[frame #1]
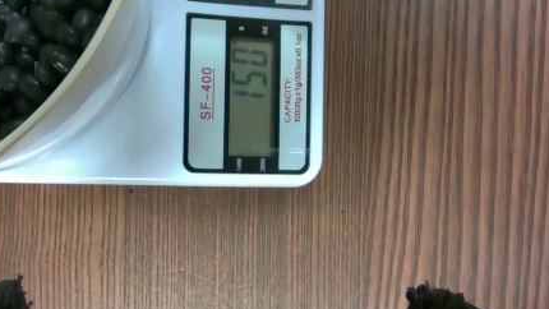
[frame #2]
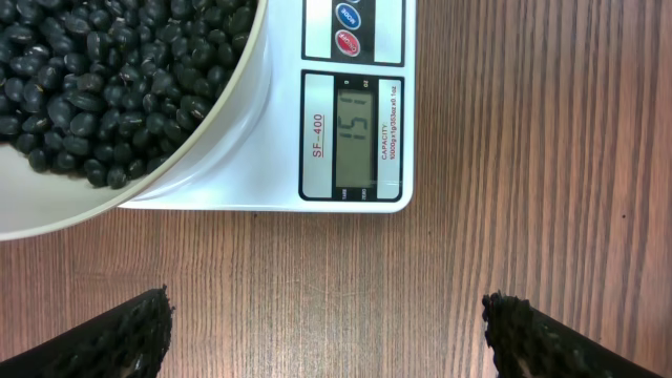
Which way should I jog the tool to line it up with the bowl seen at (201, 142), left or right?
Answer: left
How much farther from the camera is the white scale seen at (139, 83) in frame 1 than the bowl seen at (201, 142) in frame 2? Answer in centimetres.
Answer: 7.5 cm
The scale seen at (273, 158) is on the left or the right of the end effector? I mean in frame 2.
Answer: left
